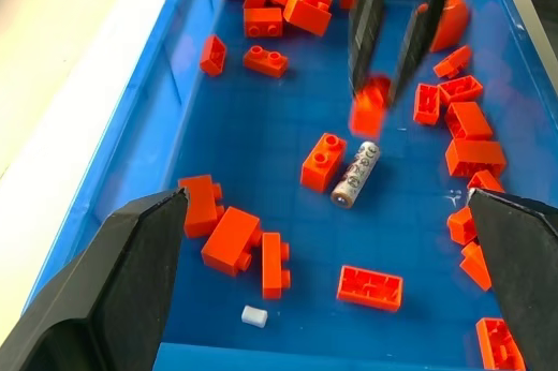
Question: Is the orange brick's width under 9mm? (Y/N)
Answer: N

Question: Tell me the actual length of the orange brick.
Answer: 35mm

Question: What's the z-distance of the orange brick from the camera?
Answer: 241mm

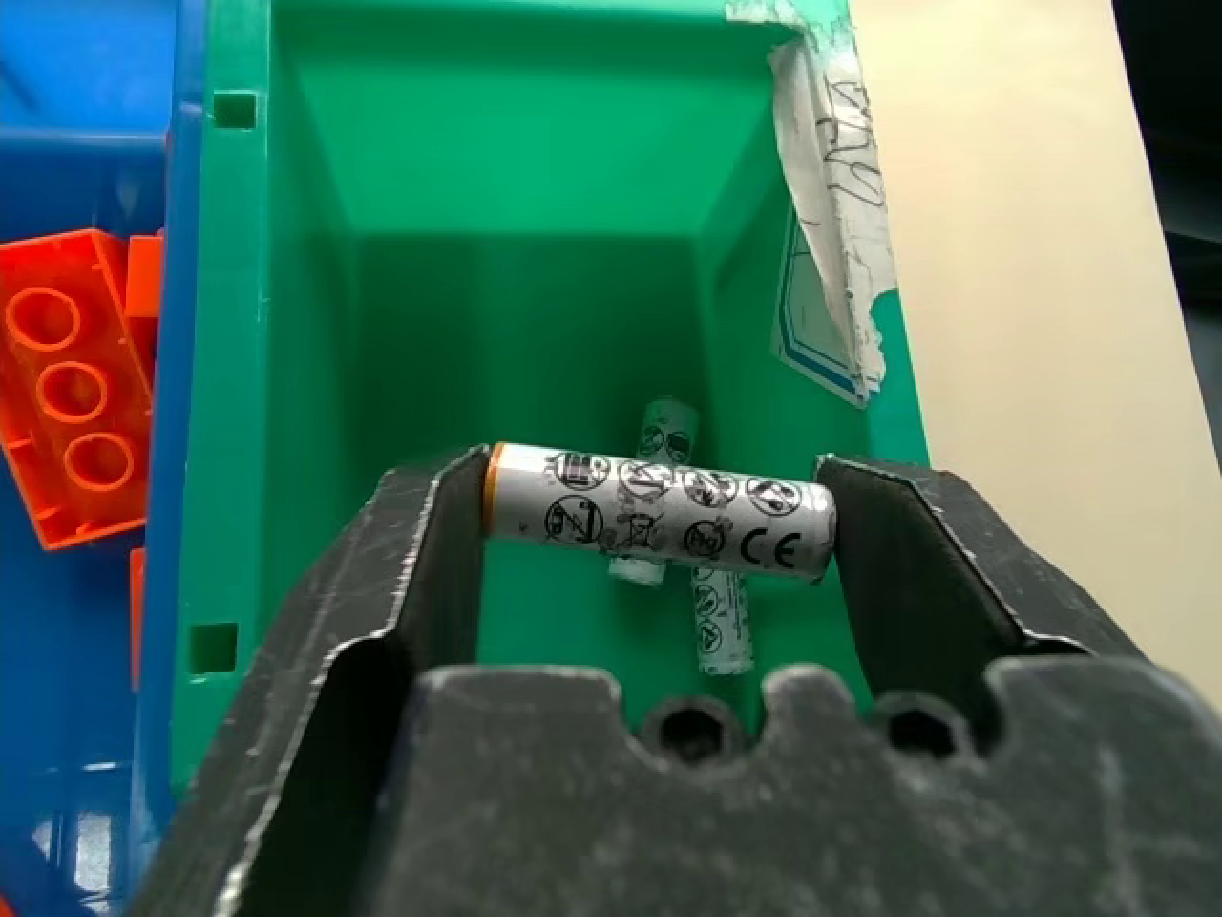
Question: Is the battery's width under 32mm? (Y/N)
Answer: Y

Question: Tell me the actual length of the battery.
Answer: 48mm

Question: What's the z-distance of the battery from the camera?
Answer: 104mm

